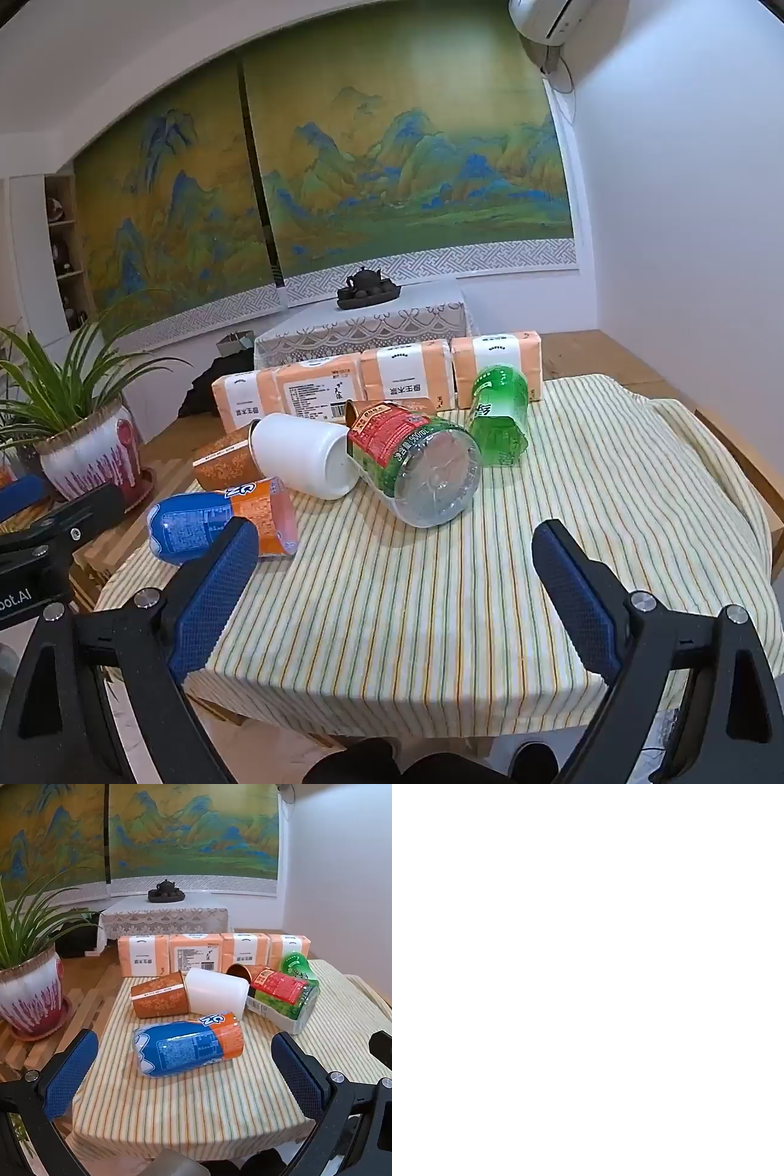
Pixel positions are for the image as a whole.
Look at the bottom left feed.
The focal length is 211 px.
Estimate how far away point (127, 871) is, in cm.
163.6
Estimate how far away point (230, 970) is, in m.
0.390
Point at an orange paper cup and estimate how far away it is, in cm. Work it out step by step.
Location: (158, 996)
Opposite edges: (132, 1003), (186, 992)
Apparent size = √((186 − 132)² + (1003 − 992)²) = 55 px
Actual size ≈ 8.6 cm
Depth = focal length × actual size ÷ apparent size = 211 × 8.6 ÷ 55 = 33.0 cm
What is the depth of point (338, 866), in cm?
97.0
